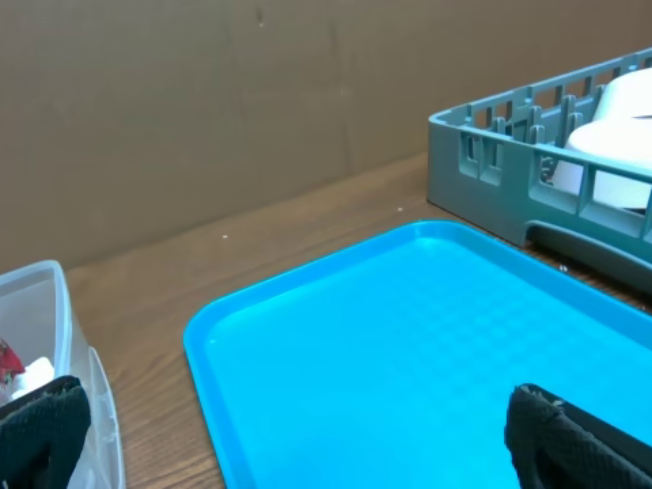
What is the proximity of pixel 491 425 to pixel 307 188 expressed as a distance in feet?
1.499

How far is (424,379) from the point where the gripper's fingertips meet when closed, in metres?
0.242

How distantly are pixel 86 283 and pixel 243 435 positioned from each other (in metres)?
0.339

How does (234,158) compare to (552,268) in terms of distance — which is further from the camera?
(234,158)

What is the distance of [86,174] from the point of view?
1.752 feet

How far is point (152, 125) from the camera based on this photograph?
544 mm

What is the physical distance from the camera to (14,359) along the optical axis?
295mm

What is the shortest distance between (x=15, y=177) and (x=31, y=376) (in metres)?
0.314

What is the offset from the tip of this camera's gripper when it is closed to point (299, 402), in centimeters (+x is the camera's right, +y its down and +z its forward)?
(-1.2, 7.9, 21.8)

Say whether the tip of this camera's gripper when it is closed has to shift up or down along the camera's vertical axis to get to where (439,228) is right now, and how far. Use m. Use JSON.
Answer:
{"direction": "up", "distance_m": 0.051}

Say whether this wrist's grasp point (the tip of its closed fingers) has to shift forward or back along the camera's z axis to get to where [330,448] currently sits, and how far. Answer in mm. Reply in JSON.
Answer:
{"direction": "forward", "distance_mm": 182}

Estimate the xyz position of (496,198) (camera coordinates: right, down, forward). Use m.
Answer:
(0.172, -0.046, 0.459)

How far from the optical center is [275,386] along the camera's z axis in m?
0.329

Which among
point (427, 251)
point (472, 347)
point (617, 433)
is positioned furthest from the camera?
point (427, 251)

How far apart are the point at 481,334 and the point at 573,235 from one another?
12.6 cm

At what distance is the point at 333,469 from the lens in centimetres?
26.5

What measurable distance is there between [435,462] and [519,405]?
19.2 centimetres

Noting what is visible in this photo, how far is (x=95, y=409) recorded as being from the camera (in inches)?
12.42

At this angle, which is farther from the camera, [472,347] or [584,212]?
[584,212]

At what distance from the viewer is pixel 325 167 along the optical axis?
0.668 m

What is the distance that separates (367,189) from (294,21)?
9.52 inches

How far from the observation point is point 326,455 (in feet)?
0.899

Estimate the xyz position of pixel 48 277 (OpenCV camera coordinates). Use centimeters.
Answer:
(-22.1, 2.6, 33.6)

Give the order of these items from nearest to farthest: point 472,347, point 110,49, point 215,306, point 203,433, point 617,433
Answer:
point 617,433 → point 203,433 → point 472,347 → point 215,306 → point 110,49

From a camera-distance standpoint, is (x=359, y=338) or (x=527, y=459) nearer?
(x=527, y=459)

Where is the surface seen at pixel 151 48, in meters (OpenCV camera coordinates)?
(-0.208, -0.233, 0.511)

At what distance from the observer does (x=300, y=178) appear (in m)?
0.657
